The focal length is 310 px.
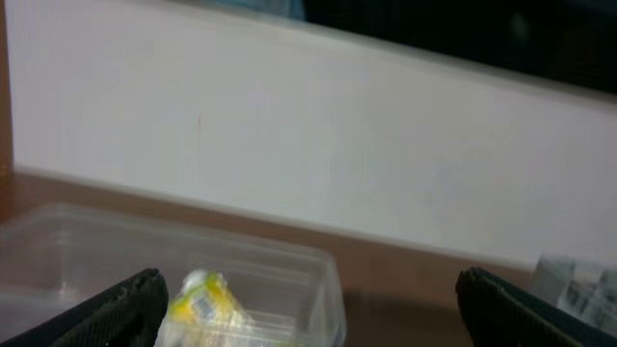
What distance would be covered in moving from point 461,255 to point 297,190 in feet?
1.252

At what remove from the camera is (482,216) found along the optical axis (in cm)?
65.6

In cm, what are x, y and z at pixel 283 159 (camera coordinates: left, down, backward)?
(5.4, -2.9, -62.0)

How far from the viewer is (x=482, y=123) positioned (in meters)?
0.600

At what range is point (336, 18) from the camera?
1.835 feet

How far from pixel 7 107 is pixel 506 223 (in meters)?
1.015

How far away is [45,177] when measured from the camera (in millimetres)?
600

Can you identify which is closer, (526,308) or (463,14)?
(526,308)

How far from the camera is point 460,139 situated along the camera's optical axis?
60.9 centimetres

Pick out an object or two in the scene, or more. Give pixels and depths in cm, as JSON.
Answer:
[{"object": "tub", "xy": [318, 275], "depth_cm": 36.0}]

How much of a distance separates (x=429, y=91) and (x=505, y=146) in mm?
194

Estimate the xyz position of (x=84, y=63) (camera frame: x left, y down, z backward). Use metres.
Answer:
(0.419, -0.205, -0.572)

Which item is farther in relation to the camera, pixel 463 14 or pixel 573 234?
pixel 573 234

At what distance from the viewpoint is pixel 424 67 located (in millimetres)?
571

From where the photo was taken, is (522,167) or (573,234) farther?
(573,234)

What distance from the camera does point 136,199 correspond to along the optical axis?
601 mm

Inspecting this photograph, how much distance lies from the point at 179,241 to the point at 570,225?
769 millimetres

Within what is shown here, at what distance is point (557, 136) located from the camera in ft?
1.994
